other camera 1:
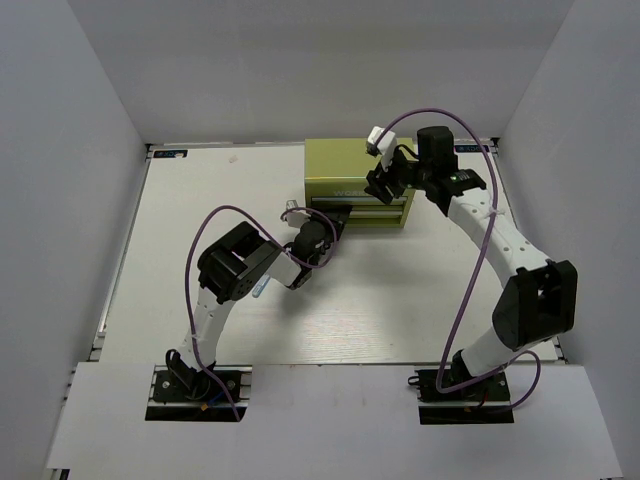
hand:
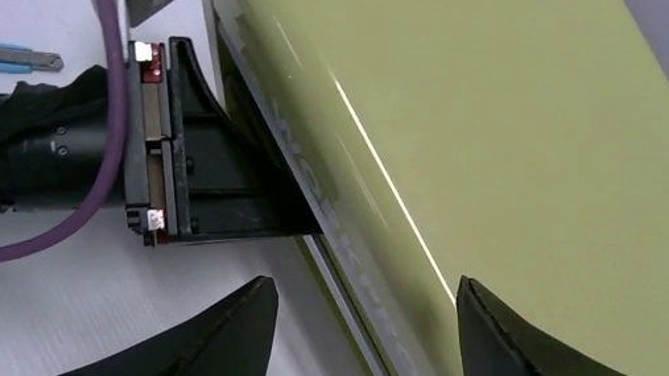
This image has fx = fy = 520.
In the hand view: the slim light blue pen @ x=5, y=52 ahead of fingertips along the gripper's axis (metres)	0.222
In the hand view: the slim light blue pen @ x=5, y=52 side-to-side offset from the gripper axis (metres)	left: 0.247
